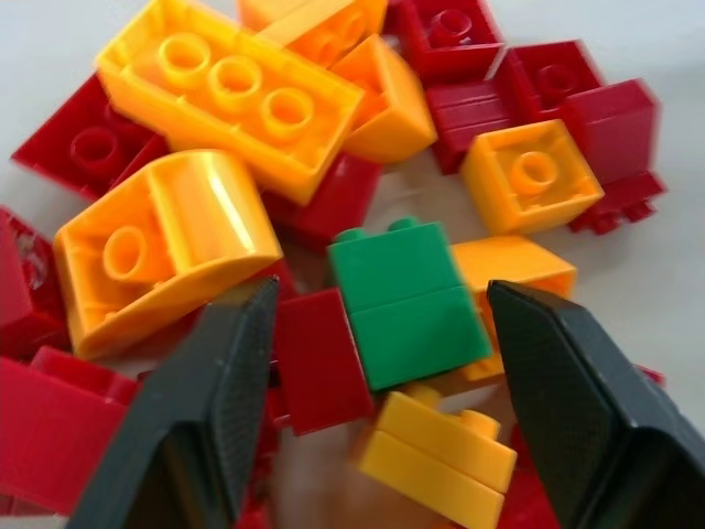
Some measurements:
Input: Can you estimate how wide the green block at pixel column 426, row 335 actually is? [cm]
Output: I'd say 1.8 centimeters.
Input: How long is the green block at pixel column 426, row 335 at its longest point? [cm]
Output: It's about 3.1 centimeters long.
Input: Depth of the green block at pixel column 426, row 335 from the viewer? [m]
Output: The green block at pixel column 426, row 335 sits about 0.104 meters away.
